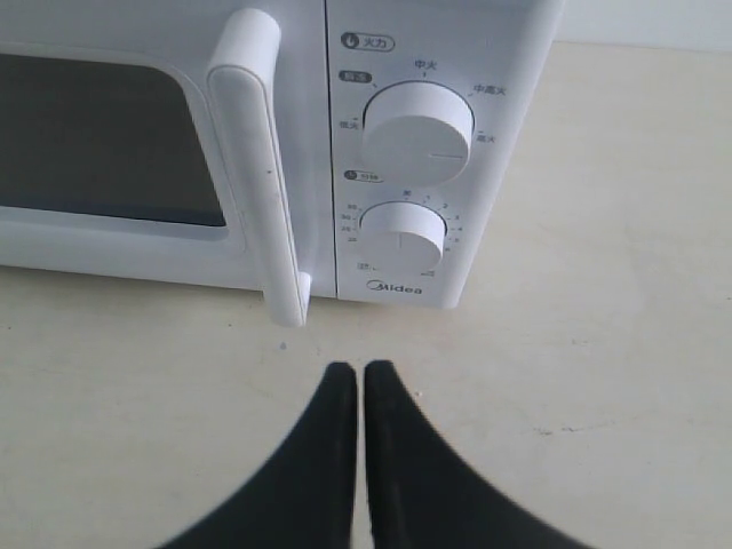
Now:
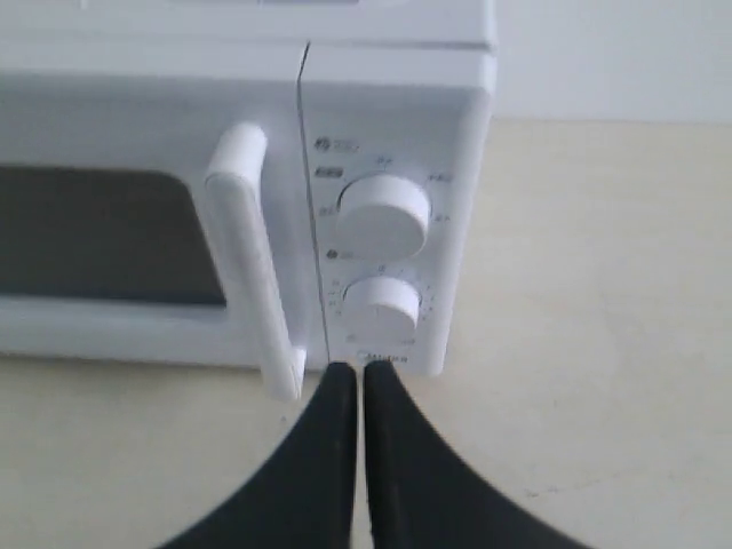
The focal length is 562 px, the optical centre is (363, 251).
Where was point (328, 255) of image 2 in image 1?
[346, 175]
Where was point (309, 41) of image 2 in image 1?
out of view
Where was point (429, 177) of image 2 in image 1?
[476, 89]
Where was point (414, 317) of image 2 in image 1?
[439, 247]
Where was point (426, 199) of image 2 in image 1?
[469, 114]
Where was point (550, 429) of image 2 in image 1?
[565, 368]
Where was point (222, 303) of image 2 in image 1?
[220, 223]
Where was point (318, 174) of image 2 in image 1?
[342, 78]
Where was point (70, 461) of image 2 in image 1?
[59, 379]
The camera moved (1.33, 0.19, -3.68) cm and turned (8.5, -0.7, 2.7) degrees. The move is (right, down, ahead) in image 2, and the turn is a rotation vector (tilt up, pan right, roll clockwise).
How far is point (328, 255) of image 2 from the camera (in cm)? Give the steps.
Match in image 1: (346, 175)
Lens distortion: small
Without the rotation = (346, 175) rotated by (-8.5, 0.7, -2.7) degrees = (351, 260)
Shift in x = 351 - 328 = 23 px
Pixels from centre = 351 - 363 = -12 px
Depth = (focal length * move right - pixels from centre * move ahead) / shift = (562 * 1.33 - (-12) * (-3.68)) / 23 = (747.46 - 44.16) / 23 = 703.3 / 23 = 30.6 cm
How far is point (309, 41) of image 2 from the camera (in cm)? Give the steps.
Match in image 1: out of view, so can't triangulate
Depth by eye ≈ 25.1 cm
